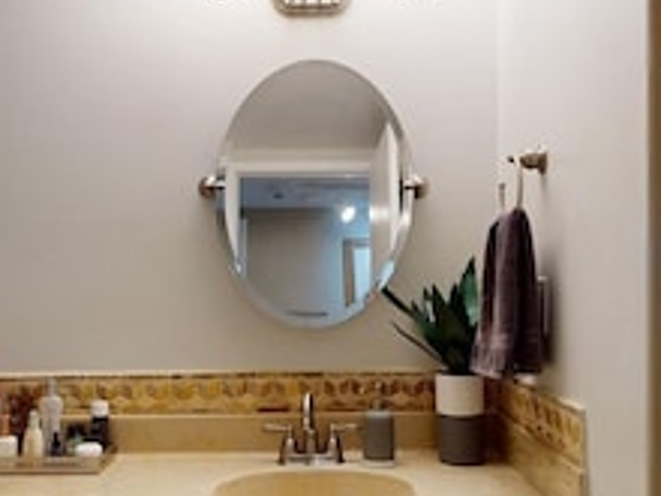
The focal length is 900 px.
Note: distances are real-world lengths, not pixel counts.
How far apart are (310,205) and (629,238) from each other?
980mm

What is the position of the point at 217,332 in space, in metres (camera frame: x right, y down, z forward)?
(-0.28, 0.21, 2.19)

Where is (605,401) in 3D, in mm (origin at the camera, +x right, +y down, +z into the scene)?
(443, 248, 1467)

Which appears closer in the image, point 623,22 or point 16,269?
point 623,22

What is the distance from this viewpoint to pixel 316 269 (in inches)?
85.8

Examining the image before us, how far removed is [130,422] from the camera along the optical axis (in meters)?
2.14

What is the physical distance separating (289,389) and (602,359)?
2.93 feet

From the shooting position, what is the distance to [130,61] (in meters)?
2.19

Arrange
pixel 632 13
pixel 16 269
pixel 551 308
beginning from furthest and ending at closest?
pixel 16 269 → pixel 551 308 → pixel 632 13

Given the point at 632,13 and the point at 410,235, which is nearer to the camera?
the point at 632,13

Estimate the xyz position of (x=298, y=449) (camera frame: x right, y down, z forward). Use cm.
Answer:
(-8, 47, 208)

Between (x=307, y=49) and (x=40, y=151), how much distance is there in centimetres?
70

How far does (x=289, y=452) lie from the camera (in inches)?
81.4

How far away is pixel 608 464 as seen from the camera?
1446 millimetres

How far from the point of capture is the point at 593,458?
4.98 ft

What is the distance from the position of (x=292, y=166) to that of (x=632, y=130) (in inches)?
39.5

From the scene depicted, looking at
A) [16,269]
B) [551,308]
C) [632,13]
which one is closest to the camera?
[632,13]

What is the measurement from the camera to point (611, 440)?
143 cm

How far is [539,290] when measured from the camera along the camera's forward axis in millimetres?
1802

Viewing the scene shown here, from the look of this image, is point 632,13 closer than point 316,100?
Yes

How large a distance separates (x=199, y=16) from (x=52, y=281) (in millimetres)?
738

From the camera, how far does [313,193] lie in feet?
7.24

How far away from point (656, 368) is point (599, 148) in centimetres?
39
